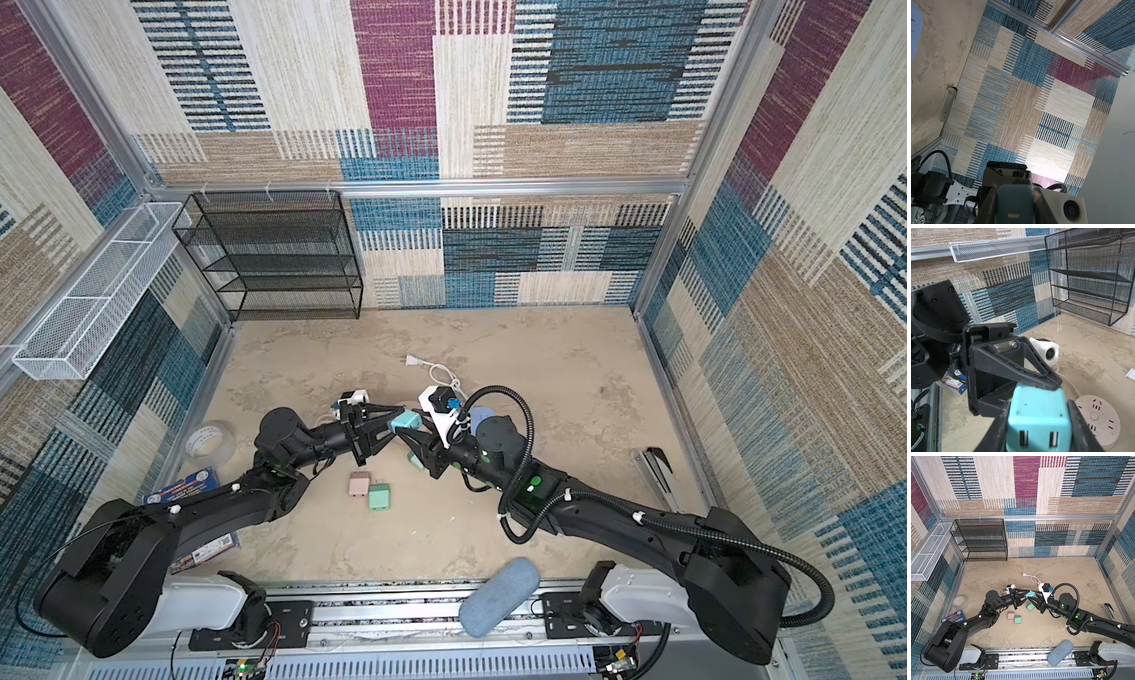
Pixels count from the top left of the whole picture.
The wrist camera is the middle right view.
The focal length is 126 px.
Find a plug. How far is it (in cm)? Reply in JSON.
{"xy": [1035, 412], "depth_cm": 7.8}
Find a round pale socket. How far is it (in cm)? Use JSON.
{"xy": [1097, 419], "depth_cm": 27.3}
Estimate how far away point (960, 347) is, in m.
0.17
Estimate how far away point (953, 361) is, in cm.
16.9
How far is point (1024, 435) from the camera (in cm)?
7.4
